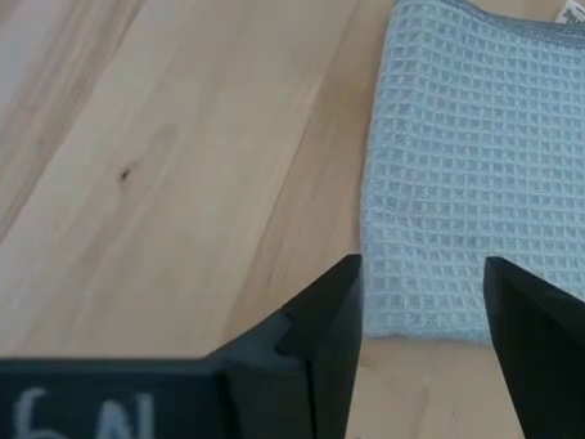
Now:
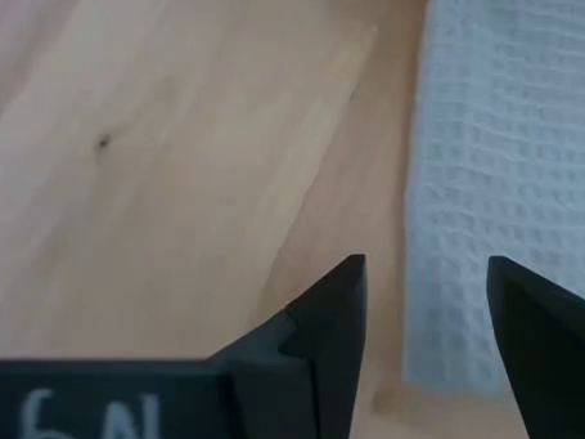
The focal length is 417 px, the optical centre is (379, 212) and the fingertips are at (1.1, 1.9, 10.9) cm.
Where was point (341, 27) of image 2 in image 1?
[296, 77]
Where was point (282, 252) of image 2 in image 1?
[255, 262]
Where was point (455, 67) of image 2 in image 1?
[400, 98]
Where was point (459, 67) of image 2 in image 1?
[403, 98]
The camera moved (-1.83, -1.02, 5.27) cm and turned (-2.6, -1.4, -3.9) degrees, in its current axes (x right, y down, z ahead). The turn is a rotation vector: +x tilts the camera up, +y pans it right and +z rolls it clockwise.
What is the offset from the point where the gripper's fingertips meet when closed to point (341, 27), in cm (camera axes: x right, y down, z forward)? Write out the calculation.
Match in image 1: (296, 77)
Lens distortion: small
Corrected for the turn = (296, 77) rotated by (2.6, 1.4, 3.9) degrees = (315, 51)
Shift in x = 315 - 341 = -26 px
Pixels from centre = 315 - 379 = -64 px
Depth = (focal length × move right - pixels from centre × move ahead) / shift = (417 × (-1.83) - (-64) × 5.27) / (-26) = (-763.11 - (-337.28)) / (-26) = -425.83 / (-26) = 16.4 cm
Right of the camera = (x - centre x) × depth / focal length = (341 - 379) × 16.4 / 417 = -1.5 cm
Down from the camera = (y - centre y) × depth / focal length = (27 - 212) × 16.4 / 417 = -7.3 cm
From the fingertips = (right, down, depth) - fingertips = (-1.5, -7.3, 16.4) - (1.1, 1.9, 10.9) = (-2.6, -9.2, 5.5) cm
Between the fingers? no
